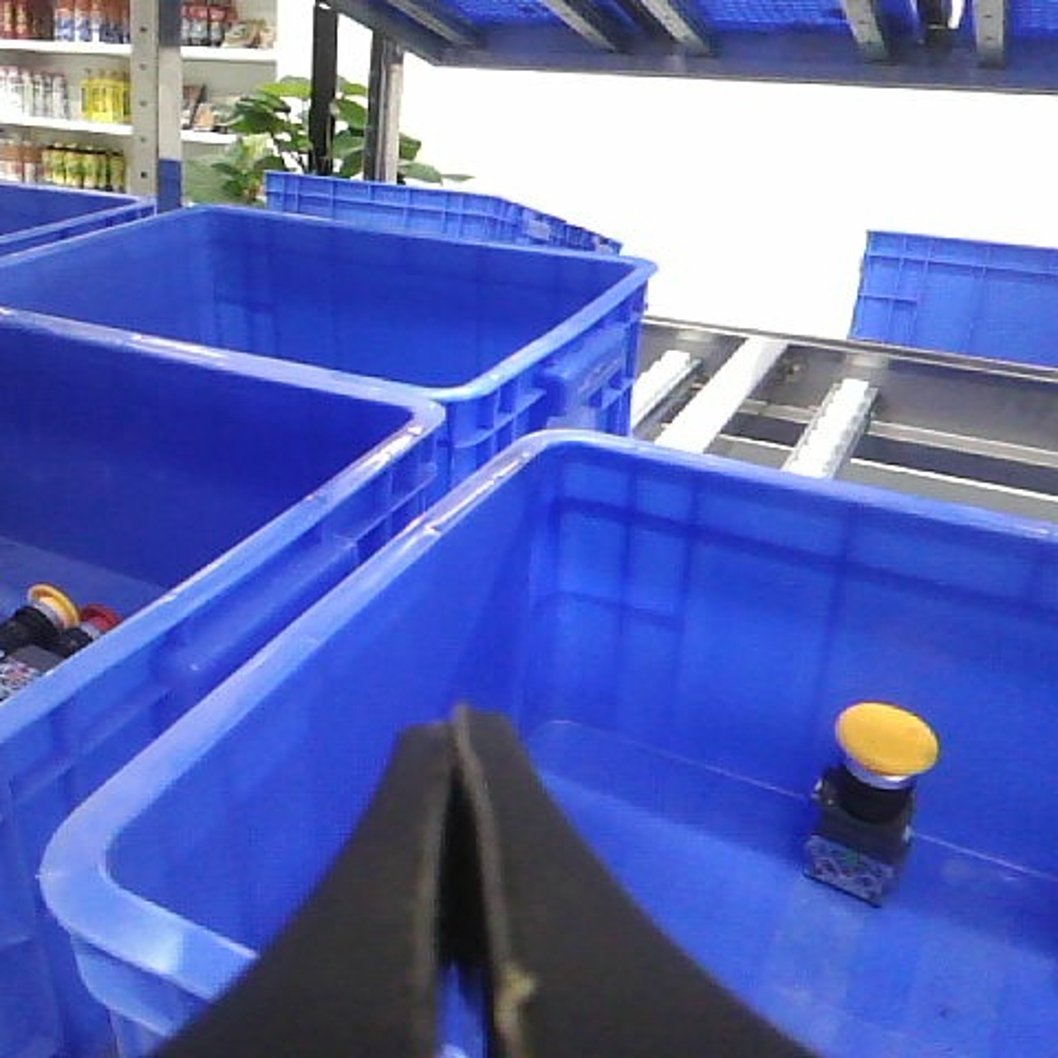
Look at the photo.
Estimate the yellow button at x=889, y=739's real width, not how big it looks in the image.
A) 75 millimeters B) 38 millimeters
B
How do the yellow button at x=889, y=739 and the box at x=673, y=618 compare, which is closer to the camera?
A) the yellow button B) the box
A
